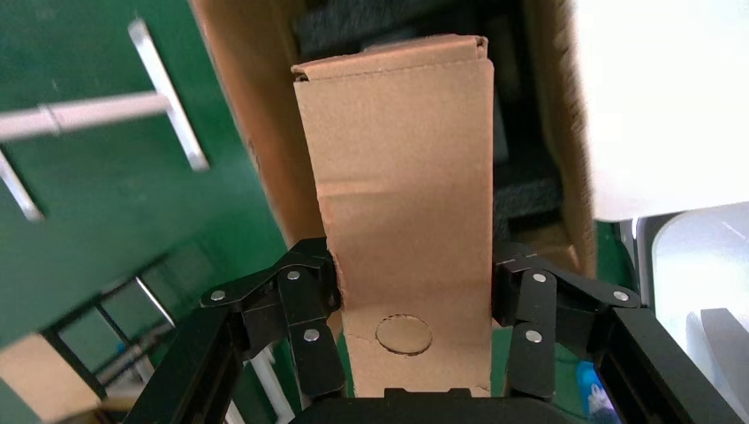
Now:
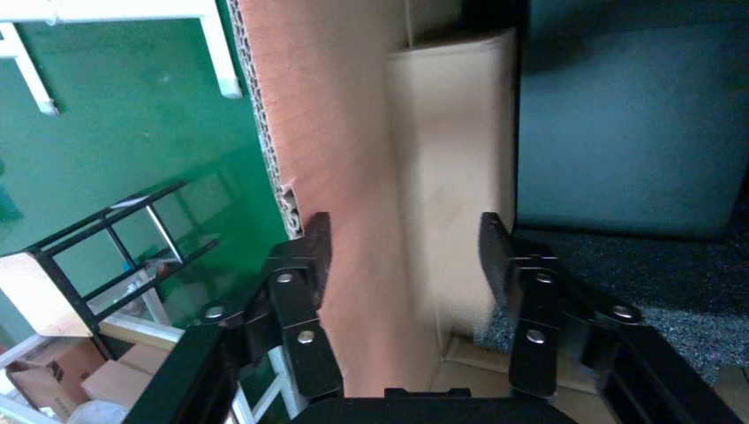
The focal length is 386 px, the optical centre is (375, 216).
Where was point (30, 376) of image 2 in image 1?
out of view
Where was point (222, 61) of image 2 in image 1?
[187, 144]
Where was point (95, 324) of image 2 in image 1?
[103, 392]
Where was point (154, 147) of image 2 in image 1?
[136, 228]
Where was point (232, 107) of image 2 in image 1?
[201, 179]
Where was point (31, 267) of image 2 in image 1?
[40, 348]
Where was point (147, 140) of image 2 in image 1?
[130, 223]
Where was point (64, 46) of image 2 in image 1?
[51, 159]
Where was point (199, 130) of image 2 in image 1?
[175, 205]
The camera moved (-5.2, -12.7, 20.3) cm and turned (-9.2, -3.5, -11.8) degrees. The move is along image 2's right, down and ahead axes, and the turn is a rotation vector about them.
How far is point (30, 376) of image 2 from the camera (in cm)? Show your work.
Same point in image 1: out of view, so can't triangulate
Depth: about 107.5 cm
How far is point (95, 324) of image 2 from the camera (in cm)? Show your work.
Same point in image 1: (103, 392)
Lens distortion: small
Corrected for the turn = (103, 392) rotated by (9.2, 3.5, 11.8) degrees = (127, 266)
Shift in y = 266 - 324 = -58 px
Pixels from centre = 266 - 216 = 50 px
Depth = (focal length * move down - pixels from centre * move ahead) / shift = (386 * (-12.7) - 50 * 20.3) / (-58) = (-4902.2 - 1015) / (-58) = -5917.2 / (-58) = 102.0 cm
